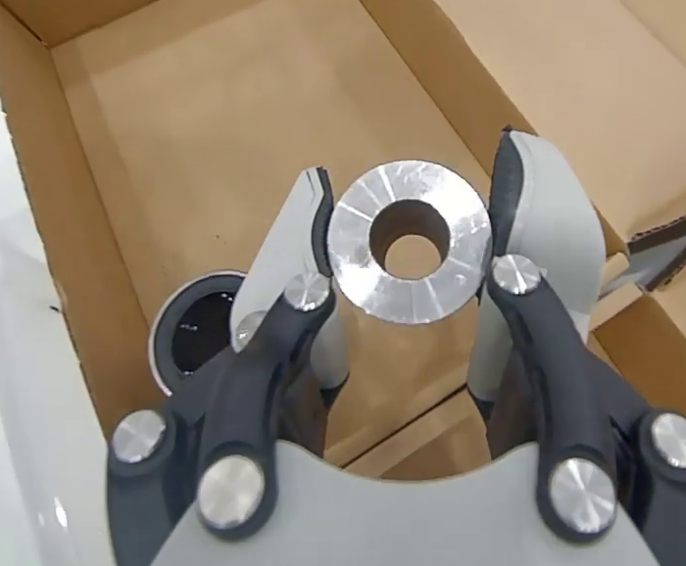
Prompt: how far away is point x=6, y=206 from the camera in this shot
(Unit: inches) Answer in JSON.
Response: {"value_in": 12.0}

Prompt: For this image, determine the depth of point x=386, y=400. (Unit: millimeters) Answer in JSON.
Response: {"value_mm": 249}

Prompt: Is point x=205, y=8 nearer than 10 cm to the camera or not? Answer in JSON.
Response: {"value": false}

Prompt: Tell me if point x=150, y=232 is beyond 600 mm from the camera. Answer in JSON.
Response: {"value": false}

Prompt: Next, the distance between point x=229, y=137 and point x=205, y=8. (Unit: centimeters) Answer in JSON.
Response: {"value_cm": 10.8}

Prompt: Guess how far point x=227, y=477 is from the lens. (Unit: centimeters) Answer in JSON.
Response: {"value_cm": 6.8}

